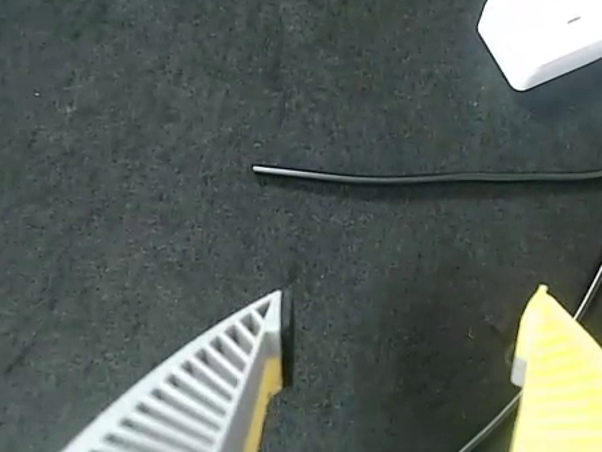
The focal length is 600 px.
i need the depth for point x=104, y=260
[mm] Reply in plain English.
Point x=104, y=260 appears at a camera distance of 189 mm.
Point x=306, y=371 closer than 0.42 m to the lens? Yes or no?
yes
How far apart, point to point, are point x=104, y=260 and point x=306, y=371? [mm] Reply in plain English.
Straight-line distance, point x=104, y=260 to point x=306, y=371: 71 mm.
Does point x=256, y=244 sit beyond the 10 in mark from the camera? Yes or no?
no
